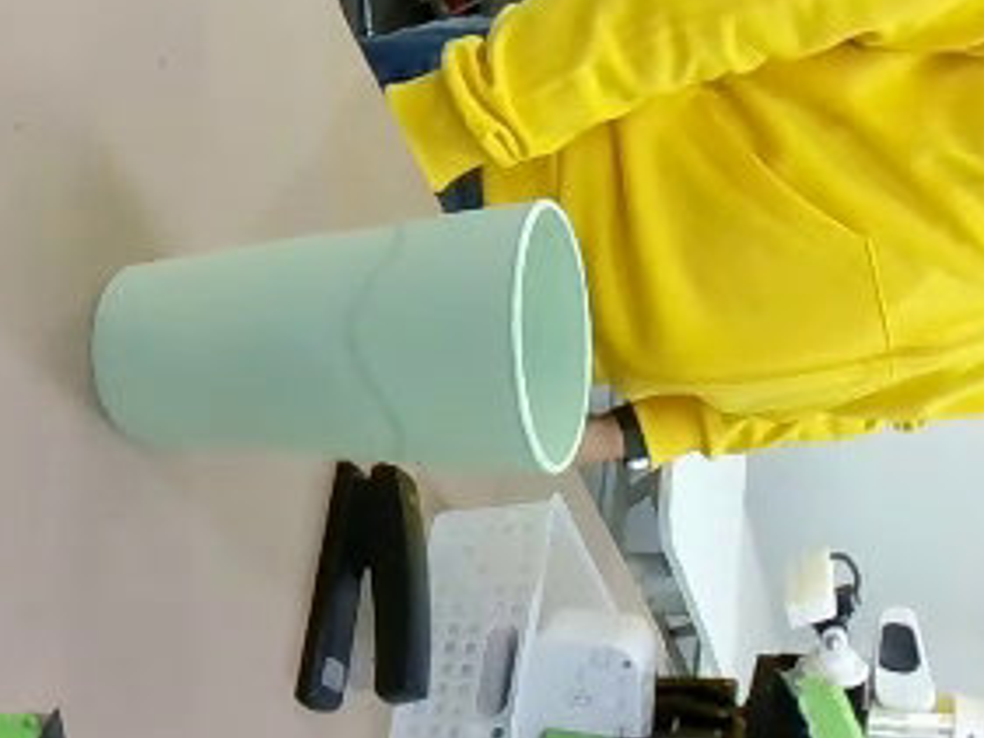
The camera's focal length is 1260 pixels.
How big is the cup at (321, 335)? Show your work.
Real span ~ 17.6 cm
Edges: (92, 335), (590, 335)
Span in pixels = 590 - 92 = 498 px
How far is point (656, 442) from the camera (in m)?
1.032
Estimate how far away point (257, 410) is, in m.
0.416
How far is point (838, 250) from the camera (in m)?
0.850
